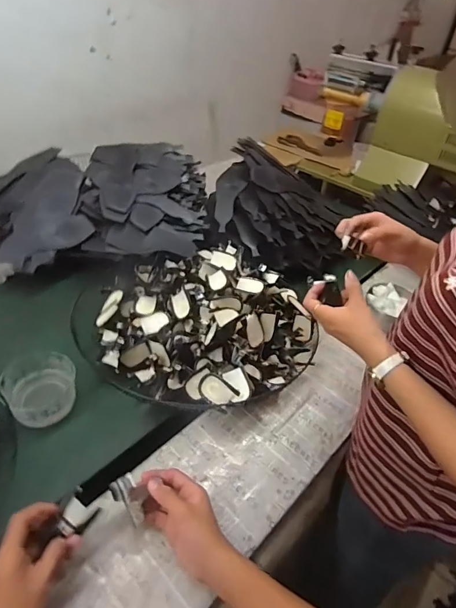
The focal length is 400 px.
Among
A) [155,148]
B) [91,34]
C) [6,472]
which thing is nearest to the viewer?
[6,472]

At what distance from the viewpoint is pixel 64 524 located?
46.6 centimetres

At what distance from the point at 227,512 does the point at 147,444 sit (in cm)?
16.3

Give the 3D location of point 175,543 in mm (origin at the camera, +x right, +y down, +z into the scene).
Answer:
(-68, 308, 525)

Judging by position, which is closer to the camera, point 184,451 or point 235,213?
point 184,451

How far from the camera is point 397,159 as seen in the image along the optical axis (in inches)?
56.54

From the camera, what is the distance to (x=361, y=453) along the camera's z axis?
630mm

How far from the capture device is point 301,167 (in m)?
1.644

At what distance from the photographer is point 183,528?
0.518 metres

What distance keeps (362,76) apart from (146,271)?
1204 mm

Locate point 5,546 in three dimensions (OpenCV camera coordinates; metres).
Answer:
(-0.244, 0.265, 0.446)

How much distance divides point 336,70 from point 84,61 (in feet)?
3.985

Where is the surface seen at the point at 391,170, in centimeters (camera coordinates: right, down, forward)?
(61.0, -49.9, 145.5)

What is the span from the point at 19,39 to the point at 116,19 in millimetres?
457

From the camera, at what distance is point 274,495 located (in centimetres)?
59.8

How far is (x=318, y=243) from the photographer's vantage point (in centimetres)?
104.1

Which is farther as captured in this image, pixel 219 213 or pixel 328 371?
pixel 219 213

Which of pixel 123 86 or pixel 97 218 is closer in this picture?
pixel 97 218

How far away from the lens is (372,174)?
150.3 centimetres

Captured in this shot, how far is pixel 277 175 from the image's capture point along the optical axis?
109.4cm

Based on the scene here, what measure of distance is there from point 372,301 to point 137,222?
57.4cm

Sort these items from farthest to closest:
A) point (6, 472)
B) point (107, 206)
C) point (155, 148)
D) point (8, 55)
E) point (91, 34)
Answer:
point (91, 34) → point (8, 55) → point (155, 148) → point (107, 206) → point (6, 472)

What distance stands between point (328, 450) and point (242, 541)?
20.0cm
